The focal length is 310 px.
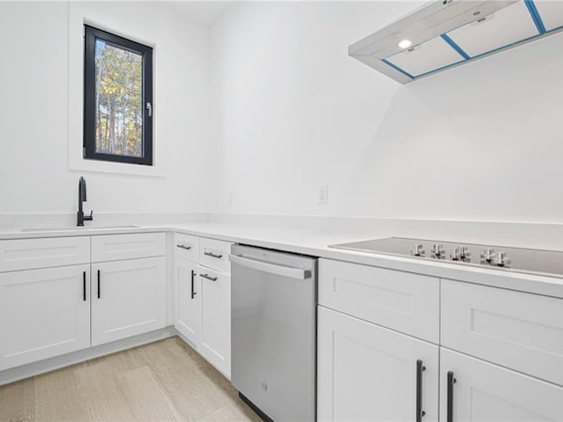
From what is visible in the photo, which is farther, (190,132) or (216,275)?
(190,132)

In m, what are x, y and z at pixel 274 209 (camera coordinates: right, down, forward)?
(-0.05, -0.01, 2.23)

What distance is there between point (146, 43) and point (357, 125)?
2161 mm

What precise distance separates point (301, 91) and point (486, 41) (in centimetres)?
113

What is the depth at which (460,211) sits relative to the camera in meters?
1.29

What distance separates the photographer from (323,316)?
113 cm

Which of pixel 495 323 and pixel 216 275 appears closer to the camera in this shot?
pixel 495 323

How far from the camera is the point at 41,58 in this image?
7.36 feet

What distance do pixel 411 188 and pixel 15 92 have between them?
261 centimetres

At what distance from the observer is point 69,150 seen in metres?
2.35

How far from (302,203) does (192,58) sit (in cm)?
198

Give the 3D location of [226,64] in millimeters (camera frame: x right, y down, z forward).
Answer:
(-492, -1321, 2807)

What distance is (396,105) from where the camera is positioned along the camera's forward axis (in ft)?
4.95

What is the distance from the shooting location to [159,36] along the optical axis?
9.17 feet

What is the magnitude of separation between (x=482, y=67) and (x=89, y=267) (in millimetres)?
2375

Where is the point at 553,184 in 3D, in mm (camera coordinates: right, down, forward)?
(962, -93, 1051)

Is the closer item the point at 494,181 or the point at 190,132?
the point at 494,181

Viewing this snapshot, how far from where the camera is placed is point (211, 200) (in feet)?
9.87

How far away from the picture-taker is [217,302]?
5.71 ft

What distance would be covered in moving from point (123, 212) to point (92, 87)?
1.01 metres

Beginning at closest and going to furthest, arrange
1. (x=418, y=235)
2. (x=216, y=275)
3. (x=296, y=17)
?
1. (x=418, y=235)
2. (x=216, y=275)
3. (x=296, y=17)

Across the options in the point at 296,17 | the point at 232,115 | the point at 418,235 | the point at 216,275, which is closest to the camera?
the point at 418,235

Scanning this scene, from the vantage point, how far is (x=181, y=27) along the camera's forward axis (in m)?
2.92
